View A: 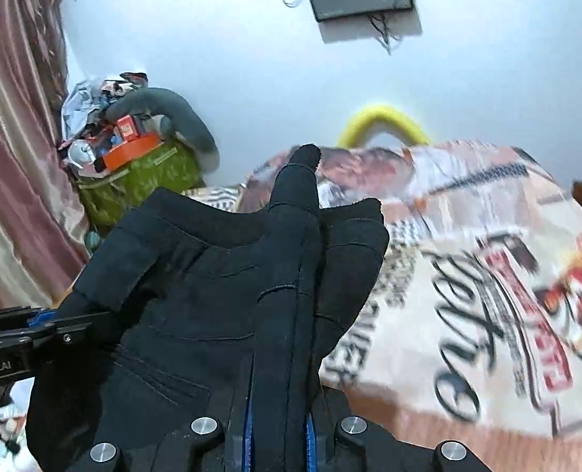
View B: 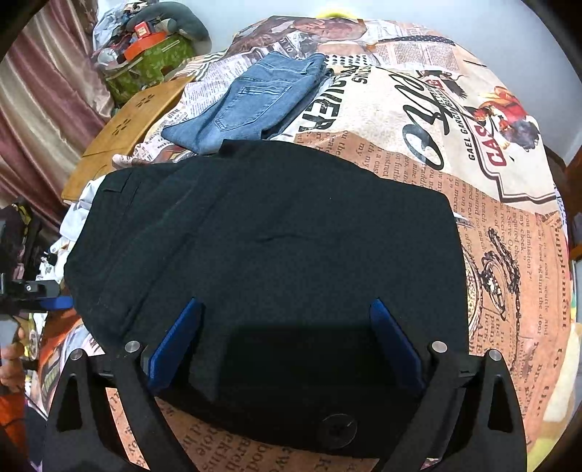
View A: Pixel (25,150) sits 1.273 metres from the camera.
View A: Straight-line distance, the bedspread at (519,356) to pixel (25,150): 2.032 metres.
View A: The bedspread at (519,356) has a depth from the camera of 0.268 metres.
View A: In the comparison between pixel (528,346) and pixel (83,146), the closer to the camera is pixel (528,346).
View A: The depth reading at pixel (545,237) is 0.390 metres.
